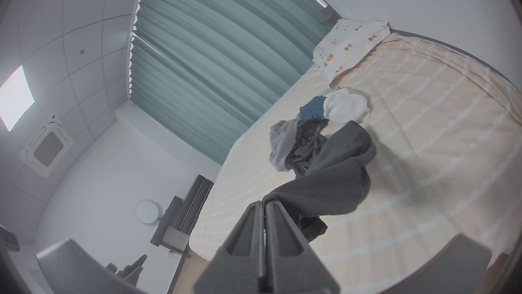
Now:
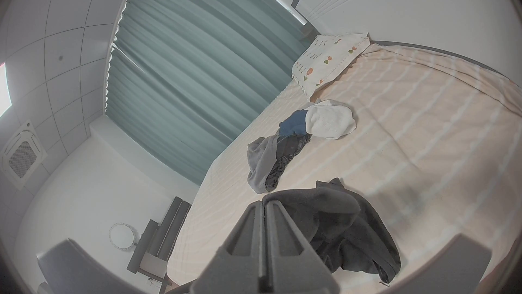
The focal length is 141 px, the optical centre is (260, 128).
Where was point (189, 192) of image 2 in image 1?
[212, 170]
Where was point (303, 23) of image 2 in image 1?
[324, 6]
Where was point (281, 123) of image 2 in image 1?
[301, 108]
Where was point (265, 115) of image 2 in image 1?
[286, 98]
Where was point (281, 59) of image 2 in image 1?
[302, 42]
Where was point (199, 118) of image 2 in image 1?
[222, 101]
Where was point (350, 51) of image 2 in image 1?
[370, 38]
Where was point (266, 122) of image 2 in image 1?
[287, 106]
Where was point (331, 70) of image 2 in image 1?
[351, 57]
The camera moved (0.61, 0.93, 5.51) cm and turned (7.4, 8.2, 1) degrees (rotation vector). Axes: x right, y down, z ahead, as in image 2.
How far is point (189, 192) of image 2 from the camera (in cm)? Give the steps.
Same point in image 1: (212, 170)
Lens distortion: too large to triangulate
Depth ≈ 261.0 cm
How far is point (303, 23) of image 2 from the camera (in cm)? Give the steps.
Same point in image 1: (324, 6)
Lens distortion: too large to triangulate
Depth ≈ 118.8 cm
